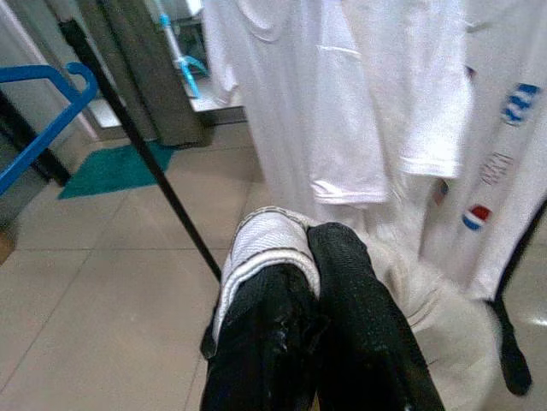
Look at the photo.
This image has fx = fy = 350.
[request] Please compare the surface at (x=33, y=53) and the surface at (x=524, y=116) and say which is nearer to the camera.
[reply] the surface at (x=524, y=116)
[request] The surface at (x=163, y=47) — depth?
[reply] around 121.4 centimetres
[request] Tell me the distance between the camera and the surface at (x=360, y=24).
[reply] around 33.6 centimetres
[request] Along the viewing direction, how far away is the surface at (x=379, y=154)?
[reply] around 40.5 centimetres
